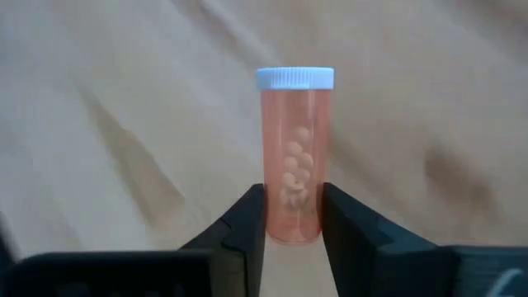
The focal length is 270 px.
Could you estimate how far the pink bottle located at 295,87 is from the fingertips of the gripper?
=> Roughly 4.6 cm.
